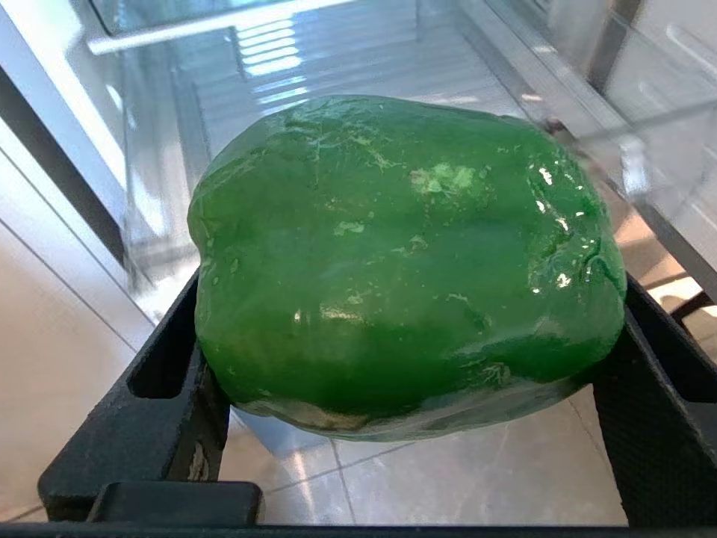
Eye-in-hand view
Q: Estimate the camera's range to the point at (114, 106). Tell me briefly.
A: Around 0.466 m.
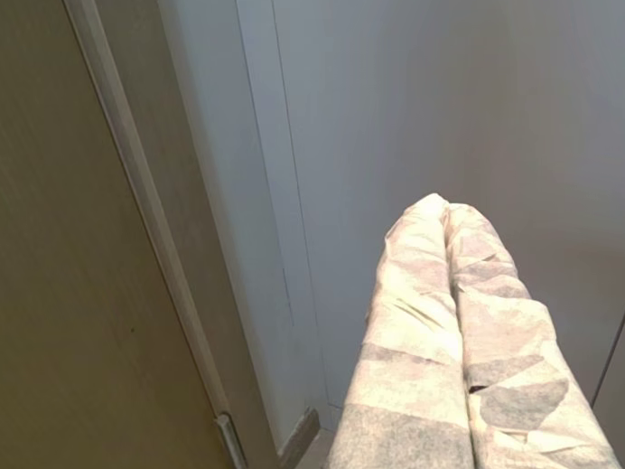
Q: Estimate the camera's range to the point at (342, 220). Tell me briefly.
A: Around 0.839 m.
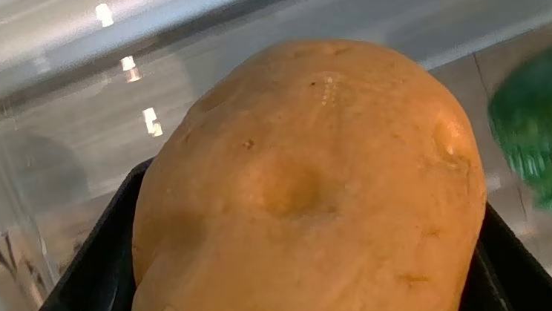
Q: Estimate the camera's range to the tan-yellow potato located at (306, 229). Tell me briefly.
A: Around 0.072 m.
